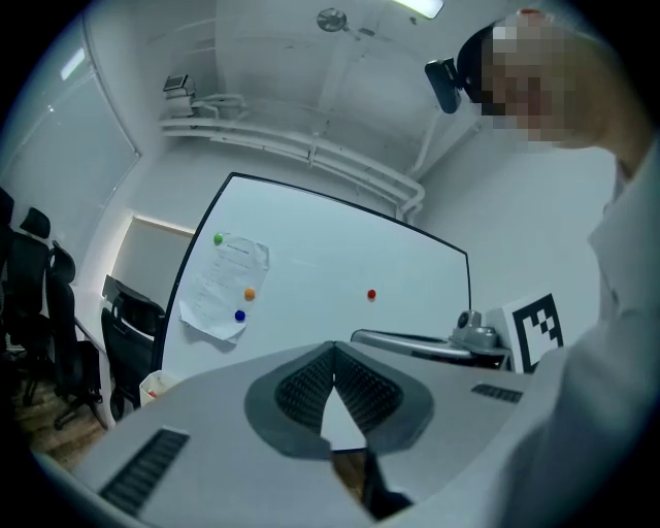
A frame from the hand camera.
Seen from the camera, the spot at (455, 217) lies further off than the spot at (245, 316) by about 1.00m.
Seen from the camera, the spot at (196, 189) lies further off than the red magnet located at (370, 296) by about 0.78m.
Seen from the camera, the spot at (380, 201) lies further off than the spot at (326, 389) by about 1.71m.
Looking through the camera, the spot at (367, 137) is about 1.71m away.
Along the camera's viewing axis, the spot at (413, 208) is 1.78m out.
The Euclidean distance from the red magnet located at (370, 296) to the spot at (380, 201) measures 1.65m.
